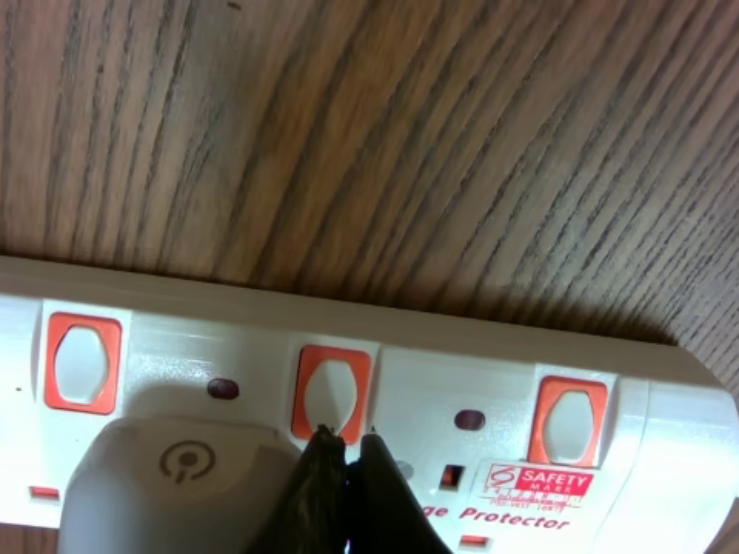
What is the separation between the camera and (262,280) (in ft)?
0.42

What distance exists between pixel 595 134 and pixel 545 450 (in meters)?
0.07

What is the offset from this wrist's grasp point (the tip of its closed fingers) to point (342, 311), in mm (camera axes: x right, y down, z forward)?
(-4, -26, 26)

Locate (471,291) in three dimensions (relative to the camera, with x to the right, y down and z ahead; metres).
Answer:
(0.026, 0.004, 0.129)

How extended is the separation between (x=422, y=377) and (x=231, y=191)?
0.203ft

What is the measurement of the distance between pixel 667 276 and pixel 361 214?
8.0 centimetres

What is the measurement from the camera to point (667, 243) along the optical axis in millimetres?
125

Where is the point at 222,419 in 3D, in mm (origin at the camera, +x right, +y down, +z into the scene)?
(-33, 32, 112)

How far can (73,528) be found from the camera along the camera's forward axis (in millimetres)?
86

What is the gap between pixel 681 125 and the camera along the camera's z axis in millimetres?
113

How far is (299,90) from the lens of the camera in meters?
0.11

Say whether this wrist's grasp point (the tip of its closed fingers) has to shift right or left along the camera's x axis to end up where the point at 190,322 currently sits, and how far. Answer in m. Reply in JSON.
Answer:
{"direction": "left", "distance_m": 0.036}

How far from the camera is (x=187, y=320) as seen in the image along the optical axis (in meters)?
0.11

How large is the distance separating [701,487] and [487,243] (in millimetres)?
77

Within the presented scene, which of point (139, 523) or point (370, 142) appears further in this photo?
point (370, 142)

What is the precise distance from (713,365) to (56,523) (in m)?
0.18

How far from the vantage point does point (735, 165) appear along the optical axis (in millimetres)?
117

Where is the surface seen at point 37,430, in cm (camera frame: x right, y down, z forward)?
(-7.7, 3.6, 11.4)

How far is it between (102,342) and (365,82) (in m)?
0.08

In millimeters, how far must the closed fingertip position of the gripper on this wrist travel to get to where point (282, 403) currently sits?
25

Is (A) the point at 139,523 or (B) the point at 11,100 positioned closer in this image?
(A) the point at 139,523

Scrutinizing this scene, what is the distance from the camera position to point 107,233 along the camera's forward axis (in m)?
0.12

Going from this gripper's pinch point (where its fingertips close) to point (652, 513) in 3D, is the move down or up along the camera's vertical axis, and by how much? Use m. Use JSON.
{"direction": "down", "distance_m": 0.024}

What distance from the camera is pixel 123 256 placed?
12.3cm
